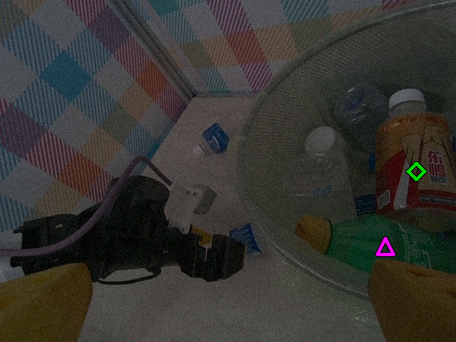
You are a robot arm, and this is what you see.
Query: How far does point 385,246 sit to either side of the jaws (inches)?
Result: Right 4.4 inches
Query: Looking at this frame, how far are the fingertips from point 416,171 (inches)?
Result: 8.0 inches
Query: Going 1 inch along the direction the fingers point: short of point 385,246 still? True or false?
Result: True
